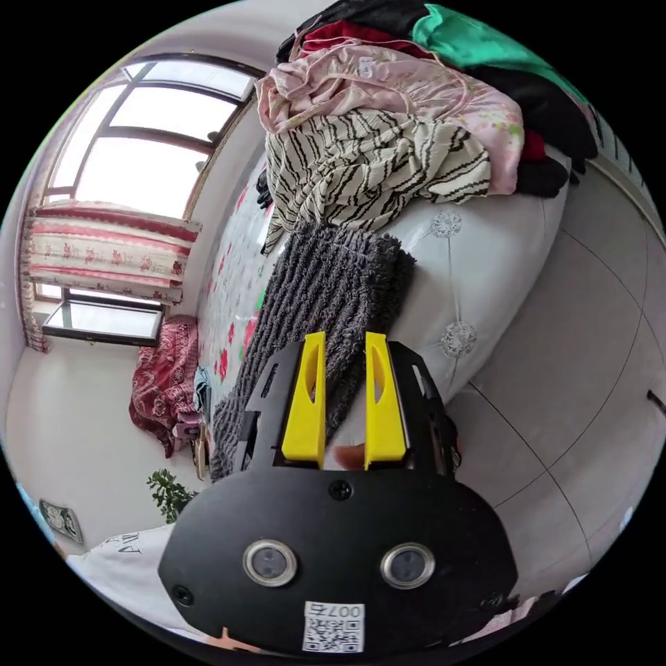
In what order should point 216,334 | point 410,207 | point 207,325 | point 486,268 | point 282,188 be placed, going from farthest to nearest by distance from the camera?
1. point 207,325
2. point 216,334
3. point 282,188
4. point 410,207
5. point 486,268

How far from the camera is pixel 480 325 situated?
162 mm

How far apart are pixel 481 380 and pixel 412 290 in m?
0.857

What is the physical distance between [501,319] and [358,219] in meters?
0.228

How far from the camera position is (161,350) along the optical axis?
1.480 m

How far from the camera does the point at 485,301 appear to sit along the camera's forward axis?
155 mm

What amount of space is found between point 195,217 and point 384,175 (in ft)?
6.783

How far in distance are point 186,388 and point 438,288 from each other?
72.99 inches

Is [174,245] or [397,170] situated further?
[174,245]

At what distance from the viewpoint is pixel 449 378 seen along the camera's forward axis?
186 mm

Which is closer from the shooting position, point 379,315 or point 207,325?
point 379,315

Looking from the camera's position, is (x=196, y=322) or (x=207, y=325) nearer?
(x=207, y=325)

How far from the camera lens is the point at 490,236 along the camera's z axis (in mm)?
142

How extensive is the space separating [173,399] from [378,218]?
5.974 feet

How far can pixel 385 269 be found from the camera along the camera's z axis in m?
0.184

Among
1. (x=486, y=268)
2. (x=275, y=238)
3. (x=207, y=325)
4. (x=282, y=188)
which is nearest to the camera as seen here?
(x=486, y=268)

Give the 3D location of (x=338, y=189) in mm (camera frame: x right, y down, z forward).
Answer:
(5, -207, 221)

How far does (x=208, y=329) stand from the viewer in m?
1.266

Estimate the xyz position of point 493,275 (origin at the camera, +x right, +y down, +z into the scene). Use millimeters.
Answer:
(154, -64, 146)

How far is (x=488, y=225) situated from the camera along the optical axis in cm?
14.1

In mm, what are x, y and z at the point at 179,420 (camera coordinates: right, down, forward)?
(-1254, 635, 1190)

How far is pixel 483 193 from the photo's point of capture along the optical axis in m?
0.114

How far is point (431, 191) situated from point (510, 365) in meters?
0.897
